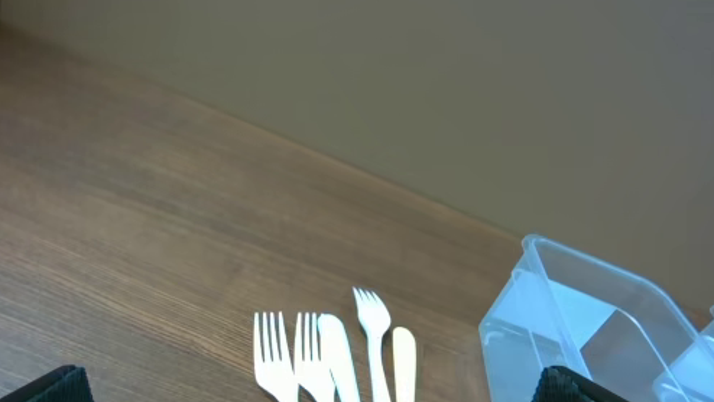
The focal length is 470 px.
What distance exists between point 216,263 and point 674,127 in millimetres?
521

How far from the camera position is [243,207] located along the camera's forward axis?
1.471 feet

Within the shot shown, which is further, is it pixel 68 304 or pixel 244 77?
pixel 244 77

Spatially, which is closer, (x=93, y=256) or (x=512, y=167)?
(x=93, y=256)

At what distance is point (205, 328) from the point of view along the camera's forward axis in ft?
1.016

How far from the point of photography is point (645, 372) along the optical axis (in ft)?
1.384

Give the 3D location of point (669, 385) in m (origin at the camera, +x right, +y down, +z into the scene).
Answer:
(0.271, 0.161, 0.421)

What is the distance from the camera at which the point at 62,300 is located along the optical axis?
28.2cm

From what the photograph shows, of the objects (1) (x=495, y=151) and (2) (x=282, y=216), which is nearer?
(2) (x=282, y=216)

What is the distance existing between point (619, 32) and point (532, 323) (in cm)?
34.7

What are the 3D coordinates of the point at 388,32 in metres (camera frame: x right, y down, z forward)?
(0.034, -0.192, 0.550)

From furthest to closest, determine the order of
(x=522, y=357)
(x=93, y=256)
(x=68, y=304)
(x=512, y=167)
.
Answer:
(x=512, y=167) → (x=522, y=357) → (x=93, y=256) → (x=68, y=304)

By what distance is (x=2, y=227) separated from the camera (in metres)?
0.310

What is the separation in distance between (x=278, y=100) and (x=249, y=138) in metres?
0.063

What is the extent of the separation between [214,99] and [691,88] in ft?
1.811

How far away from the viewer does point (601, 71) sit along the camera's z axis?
1.774 ft

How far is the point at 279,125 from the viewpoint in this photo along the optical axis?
0.618 m

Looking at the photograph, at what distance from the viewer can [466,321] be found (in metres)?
0.434

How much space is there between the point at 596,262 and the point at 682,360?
10.5 cm

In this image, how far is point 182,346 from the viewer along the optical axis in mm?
290

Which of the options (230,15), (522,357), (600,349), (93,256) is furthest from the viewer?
(230,15)

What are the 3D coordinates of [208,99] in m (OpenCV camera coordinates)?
(-0.197, -0.135, 0.614)

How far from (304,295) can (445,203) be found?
0.312m
